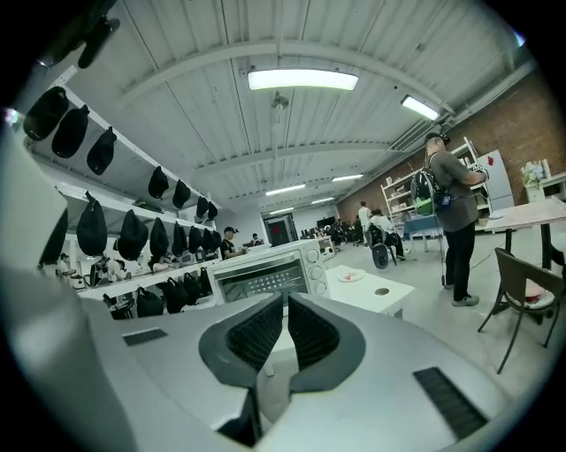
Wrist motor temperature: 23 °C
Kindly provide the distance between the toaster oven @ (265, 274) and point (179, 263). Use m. Roughly 1.44 m in a straight line.
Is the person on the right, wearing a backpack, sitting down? No, they are standing.
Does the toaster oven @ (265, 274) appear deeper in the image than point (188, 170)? no
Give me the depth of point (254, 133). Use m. Its depth is about 1.97 m.
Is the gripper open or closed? Slightly open.
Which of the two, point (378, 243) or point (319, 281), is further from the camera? Probably point (378, 243).
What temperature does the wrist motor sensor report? The wrist motor temperature is 23 °C.
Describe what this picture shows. A fisheye view past a gripper shows a large room with a white toaster oven near a white table, dark bags or covers hanging along racks on the left, and several people, including one standing with a backpack on the right.
